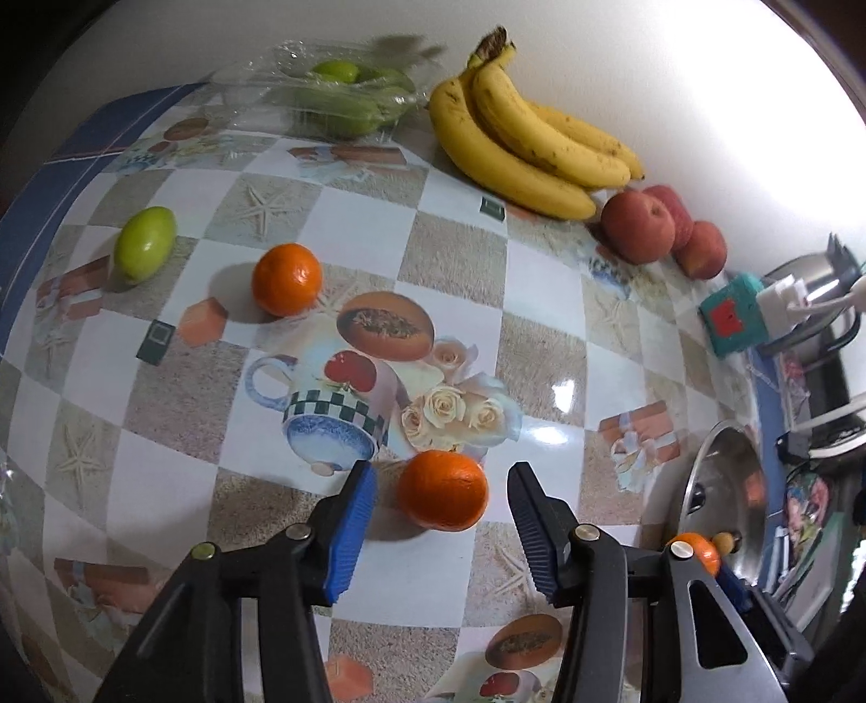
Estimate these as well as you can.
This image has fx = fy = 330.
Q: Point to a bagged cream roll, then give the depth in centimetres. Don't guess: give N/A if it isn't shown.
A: N/A
